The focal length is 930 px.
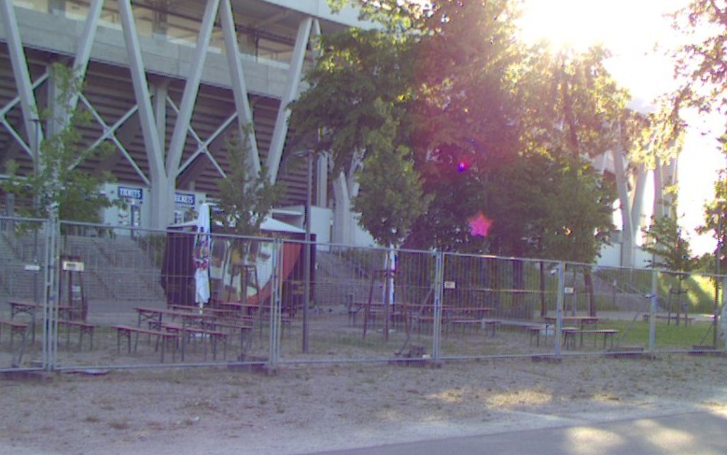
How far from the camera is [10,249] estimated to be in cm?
4824

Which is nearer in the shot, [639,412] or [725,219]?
[639,412]

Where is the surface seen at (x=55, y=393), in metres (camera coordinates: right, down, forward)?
(-3.43, 1.77, 10.11)

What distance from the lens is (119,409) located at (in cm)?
914

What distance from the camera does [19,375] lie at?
1155cm

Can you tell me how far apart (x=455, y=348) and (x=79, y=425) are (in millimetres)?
12844

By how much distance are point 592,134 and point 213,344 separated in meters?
27.7

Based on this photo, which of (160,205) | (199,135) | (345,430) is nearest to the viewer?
(345,430)

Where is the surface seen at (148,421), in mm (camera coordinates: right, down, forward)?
(-2030, 1768, 8593)

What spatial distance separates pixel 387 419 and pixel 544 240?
29.2 meters

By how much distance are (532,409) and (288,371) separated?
409 centimetres

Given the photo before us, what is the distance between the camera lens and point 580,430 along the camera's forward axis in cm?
949

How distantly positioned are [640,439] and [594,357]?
10514mm

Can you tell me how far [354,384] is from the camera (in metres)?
12.5

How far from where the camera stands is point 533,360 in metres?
17.7

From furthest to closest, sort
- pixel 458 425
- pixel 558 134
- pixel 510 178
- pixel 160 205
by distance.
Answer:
pixel 160 205 > pixel 510 178 > pixel 558 134 > pixel 458 425

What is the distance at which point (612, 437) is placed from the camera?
29.6 feet

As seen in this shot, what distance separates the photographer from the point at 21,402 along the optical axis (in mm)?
9462

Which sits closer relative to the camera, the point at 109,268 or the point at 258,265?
the point at 258,265

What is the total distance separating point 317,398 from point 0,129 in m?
65.3

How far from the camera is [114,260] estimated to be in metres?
51.7

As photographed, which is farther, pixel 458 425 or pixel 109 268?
pixel 109 268

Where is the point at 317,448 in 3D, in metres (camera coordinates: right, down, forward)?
(-0.39, 1.81, 7.74)
